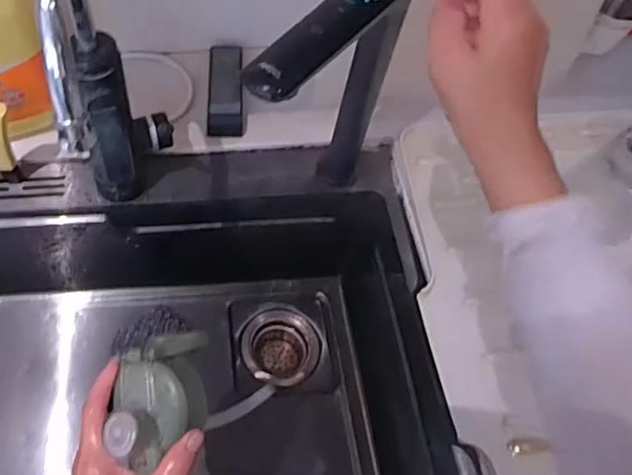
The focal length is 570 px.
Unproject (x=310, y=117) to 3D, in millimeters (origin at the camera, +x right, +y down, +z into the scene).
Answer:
(-12, -152, 730)

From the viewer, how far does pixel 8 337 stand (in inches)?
29.63

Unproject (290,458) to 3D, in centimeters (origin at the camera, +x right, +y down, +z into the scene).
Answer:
(-3.8, 27.4, 73.9)

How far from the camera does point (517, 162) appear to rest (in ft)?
1.178

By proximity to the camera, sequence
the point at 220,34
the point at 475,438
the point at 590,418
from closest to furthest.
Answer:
the point at 590,418
the point at 475,438
the point at 220,34

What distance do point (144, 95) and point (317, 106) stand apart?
0.719ft

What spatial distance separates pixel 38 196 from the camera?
2.099ft

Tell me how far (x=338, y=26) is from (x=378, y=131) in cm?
31.7

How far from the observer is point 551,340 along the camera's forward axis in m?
0.361

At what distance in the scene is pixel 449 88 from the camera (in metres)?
0.365

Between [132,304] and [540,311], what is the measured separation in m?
0.553

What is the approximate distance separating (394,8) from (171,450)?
15.46 inches

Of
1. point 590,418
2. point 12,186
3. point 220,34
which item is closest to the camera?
point 590,418

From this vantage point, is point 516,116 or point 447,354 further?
point 447,354

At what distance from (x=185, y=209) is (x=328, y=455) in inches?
13.96

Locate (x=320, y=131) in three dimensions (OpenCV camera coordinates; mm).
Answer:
(1, -134, 727)

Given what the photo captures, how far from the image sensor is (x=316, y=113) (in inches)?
28.82

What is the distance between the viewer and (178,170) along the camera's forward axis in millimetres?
680

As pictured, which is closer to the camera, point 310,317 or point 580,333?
point 580,333

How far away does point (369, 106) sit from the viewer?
24.11 inches

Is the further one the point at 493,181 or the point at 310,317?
the point at 310,317

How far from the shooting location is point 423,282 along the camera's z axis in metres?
0.647

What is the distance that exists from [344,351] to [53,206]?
17.18 inches
